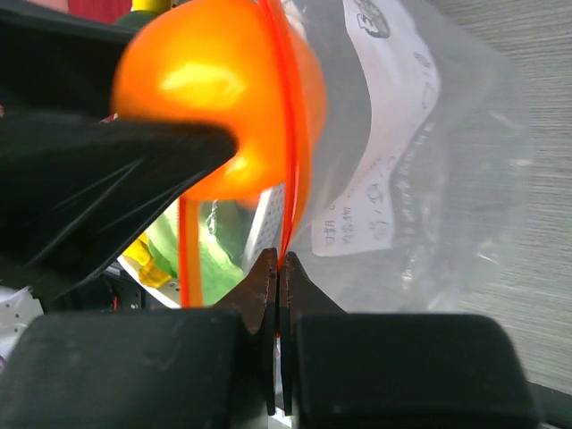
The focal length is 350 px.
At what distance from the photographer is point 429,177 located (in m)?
0.321

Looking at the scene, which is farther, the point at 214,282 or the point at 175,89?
the point at 214,282

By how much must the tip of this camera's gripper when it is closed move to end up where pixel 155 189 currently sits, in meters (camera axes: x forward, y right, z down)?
(-0.021, -0.046, -0.027)

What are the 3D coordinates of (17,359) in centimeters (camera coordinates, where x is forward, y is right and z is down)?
(3.2, -2.5, 1.4)

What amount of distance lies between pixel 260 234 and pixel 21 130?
0.831 feet

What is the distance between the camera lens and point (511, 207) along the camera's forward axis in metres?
0.293

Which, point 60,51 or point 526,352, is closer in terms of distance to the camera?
point 60,51

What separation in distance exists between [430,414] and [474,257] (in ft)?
1.068

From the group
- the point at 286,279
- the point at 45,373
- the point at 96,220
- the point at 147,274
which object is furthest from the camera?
the point at 147,274

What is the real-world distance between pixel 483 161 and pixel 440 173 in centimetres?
3.6

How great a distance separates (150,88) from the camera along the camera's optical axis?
4.95 inches

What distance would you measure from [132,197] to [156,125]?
28mm

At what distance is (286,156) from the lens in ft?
0.468

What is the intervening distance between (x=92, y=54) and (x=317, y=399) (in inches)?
6.23

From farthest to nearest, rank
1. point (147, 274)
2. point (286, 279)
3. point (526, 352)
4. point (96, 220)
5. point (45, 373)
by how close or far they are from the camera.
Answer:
point (147, 274)
point (526, 352)
point (96, 220)
point (286, 279)
point (45, 373)

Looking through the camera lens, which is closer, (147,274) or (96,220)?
(96,220)

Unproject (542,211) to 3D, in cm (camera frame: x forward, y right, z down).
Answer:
(28.3, 20.8, -0.2)

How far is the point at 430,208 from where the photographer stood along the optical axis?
32.5 centimetres

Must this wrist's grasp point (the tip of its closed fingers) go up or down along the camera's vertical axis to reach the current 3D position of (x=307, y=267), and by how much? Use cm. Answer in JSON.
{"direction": "down", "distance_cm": 4.4}

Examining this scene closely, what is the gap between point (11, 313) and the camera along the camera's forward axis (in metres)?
0.459

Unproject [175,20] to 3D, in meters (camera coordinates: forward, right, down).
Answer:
(0.126, -0.040, -0.070)

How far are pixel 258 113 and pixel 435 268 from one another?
266 millimetres

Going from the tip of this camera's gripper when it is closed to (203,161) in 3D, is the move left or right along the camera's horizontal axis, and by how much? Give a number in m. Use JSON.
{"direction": "left", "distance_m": 0.029}

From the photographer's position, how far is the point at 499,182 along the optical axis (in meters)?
0.295

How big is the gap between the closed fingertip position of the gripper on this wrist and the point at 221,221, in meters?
0.182

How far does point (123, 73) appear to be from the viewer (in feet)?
0.429

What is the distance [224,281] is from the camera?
13.22 inches
